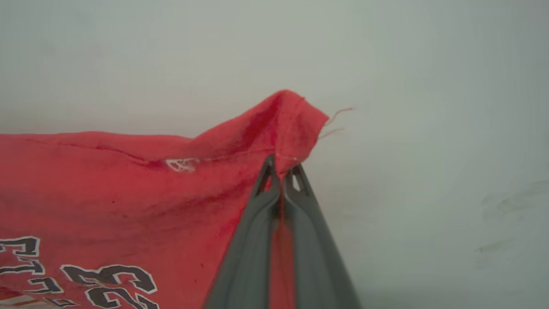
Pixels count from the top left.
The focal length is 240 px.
Q1. Along the viewing direction, how far away is pixel (303, 37)?
A1. Roughly 21.7 cm.

Q2. I'm checking: pixel (329, 161) further than 17 cm from the camera?
A2. Yes

Q3. Camera-to-pixel (432, 190) range?
A3. 29.5 cm.

Q4. What's the extra depth of pixel (343, 186) beyond pixel (275, 8)?
A4. Roughly 9.6 cm farther from the camera.

Q5. So how far is pixel (329, 161) from pixel (343, 186)?
A5. That's roughly 4.0 cm.

Q6. i need the depth for pixel (402, 192)
A6. It's roughly 30.0 cm from the lens.

Q7. From this vantage point, how far off is pixel (346, 180)?
A7. Approximately 29.9 cm.

